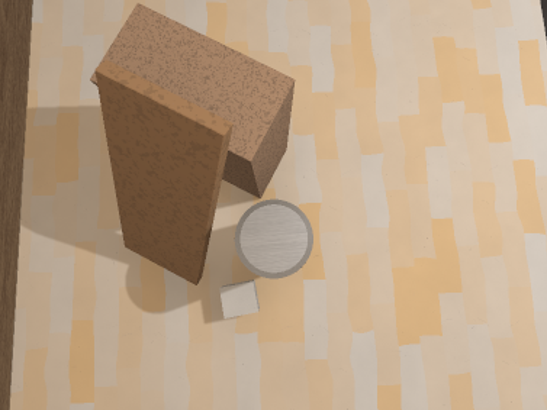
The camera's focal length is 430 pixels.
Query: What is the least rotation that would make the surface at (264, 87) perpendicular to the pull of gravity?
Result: approximately 0 deg
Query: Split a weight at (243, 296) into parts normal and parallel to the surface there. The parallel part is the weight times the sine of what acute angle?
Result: approximately 0 deg
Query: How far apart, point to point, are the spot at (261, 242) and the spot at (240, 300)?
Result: approximately 12cm
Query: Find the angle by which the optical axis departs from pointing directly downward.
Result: approximately 6 deg
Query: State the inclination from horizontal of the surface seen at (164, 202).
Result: approximately 63 deg
